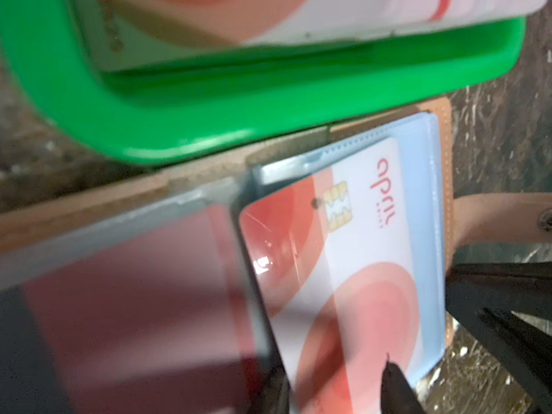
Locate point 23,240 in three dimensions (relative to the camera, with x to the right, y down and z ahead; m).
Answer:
(-0.043, 0.005, 0.068)

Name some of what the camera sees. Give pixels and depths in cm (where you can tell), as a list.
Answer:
- green tray (277, 116)
- white card (361, 273): 10.0 cm

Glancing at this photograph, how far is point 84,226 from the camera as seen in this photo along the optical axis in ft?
0.232

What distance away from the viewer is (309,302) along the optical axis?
0.307 ft

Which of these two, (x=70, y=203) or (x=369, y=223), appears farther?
(x=369, y=223)

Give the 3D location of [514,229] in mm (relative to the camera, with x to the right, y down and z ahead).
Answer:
(99, 9, 127)

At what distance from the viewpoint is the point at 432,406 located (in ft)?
0.496

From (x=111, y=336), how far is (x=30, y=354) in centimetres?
1.2

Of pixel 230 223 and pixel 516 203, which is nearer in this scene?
pixel 230 223

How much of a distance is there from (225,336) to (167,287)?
19 millimetres

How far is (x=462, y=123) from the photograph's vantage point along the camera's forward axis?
0.130 meters

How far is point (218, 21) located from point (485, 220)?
0.423ft

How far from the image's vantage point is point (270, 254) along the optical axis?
0.281ft

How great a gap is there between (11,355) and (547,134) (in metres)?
0.239

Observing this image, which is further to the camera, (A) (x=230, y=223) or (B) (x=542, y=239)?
(B) (x=542, y=239)

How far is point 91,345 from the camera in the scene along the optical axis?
7.5 cm

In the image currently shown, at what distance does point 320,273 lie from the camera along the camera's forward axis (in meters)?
0.093

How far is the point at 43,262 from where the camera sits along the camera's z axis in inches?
2.73
